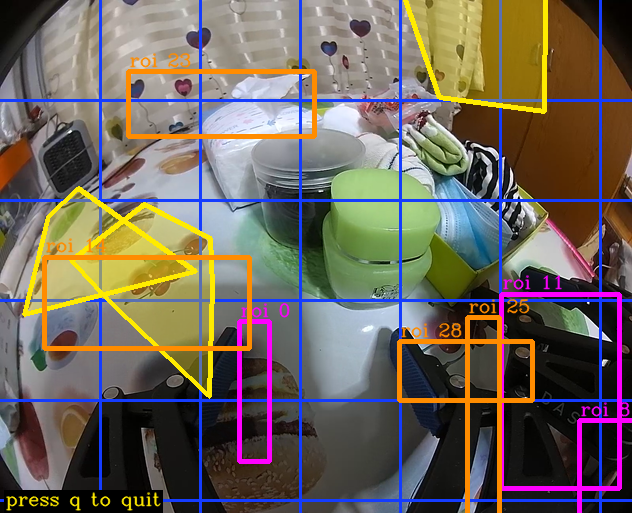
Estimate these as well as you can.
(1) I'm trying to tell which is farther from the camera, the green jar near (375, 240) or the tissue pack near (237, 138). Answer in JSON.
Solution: {"answer": "tissue pack"}
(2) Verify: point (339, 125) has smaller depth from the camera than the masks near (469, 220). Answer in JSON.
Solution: {"answer": false}
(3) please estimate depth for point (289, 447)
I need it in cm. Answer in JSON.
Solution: {"answer_cm": 9}
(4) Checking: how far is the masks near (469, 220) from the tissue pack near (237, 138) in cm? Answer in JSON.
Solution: {"answer_cm": 17}
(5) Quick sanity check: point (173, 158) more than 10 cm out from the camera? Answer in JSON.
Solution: {"answer": true}
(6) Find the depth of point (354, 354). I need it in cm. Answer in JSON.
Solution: {"answer_cm": 12}
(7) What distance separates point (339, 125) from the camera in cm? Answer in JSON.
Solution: {"answer_cm": 17}
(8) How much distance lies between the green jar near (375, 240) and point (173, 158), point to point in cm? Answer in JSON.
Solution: {"answer_cm": 33}
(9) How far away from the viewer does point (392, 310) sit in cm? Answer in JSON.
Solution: {"answer_cm": 13}
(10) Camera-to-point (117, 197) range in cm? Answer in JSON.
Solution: {"answer_cm": 23}
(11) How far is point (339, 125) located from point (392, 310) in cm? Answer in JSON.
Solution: {"answer_cm": 15}
